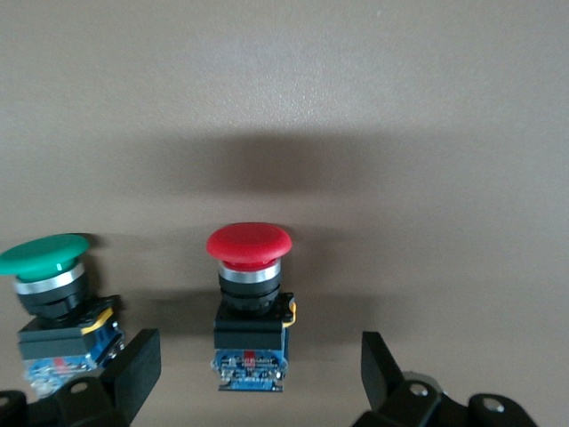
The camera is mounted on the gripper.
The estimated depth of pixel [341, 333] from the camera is 190 millimeters.
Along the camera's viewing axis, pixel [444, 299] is 183 millimeters out.
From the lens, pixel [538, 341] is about 187 millimeters away.
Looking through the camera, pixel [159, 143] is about 168 millimeters away.
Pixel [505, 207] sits 170 millimeters from the camera.
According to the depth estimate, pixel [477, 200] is 170 millimeters from the camera.
